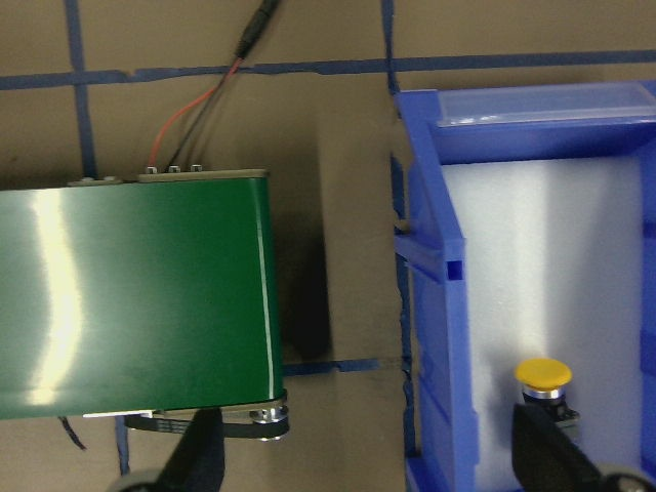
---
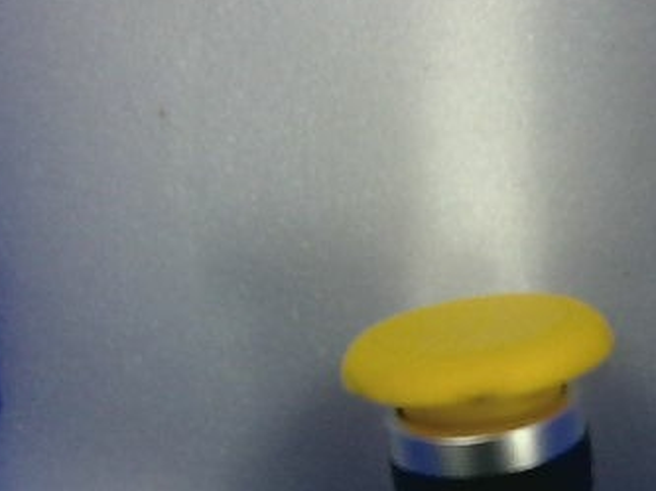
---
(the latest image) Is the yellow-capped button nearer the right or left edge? Right.
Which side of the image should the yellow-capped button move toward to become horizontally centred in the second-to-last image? Left.
